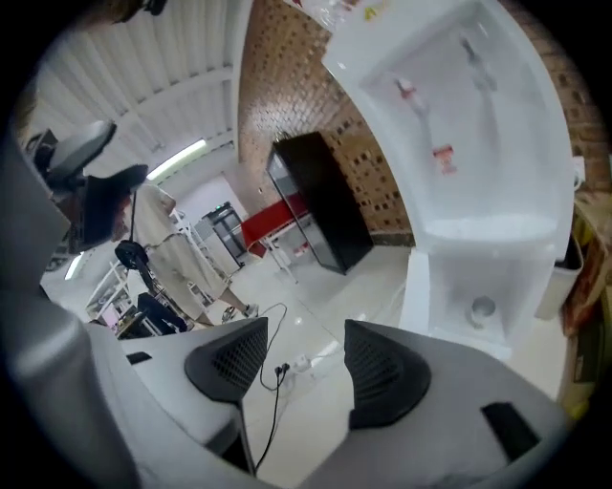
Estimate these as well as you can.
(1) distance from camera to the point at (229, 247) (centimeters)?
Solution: 390.7
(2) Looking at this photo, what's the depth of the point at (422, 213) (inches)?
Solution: 9.4
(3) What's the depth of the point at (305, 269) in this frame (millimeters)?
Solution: 1596
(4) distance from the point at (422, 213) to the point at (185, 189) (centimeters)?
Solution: 430.0
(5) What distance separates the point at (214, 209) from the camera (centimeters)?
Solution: 370.6
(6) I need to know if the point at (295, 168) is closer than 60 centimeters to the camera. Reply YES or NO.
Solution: NO.
